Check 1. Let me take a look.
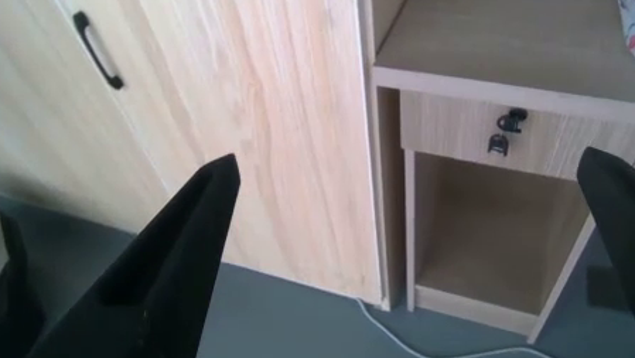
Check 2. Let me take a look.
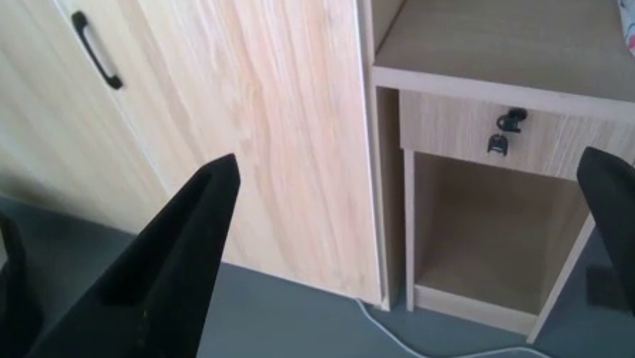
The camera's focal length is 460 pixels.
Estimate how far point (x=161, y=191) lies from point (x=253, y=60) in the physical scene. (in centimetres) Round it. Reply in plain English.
43 centimetres

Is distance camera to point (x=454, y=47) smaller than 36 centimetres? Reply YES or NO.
NO

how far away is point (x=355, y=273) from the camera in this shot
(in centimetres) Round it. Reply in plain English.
89 centimetres or so.

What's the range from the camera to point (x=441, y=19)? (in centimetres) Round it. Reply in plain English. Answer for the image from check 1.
Roughly 57 centimetres from the viewpoint.

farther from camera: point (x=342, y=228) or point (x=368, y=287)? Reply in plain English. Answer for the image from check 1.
Point (x=368, y=287), by depth.

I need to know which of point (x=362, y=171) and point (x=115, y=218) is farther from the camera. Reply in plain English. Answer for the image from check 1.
It would be point (x=115, y=218).

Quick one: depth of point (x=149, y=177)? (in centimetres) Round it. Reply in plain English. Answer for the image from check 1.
About 89 centimetres from the camera.

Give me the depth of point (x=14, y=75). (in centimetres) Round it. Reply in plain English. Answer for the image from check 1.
About 80 centimetres.

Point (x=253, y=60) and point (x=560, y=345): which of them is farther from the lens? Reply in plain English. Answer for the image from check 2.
Point (x=560, y=345), I'd say.

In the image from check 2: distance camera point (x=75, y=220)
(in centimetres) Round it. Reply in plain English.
Roughly 124 centimetres from the viewpoint.

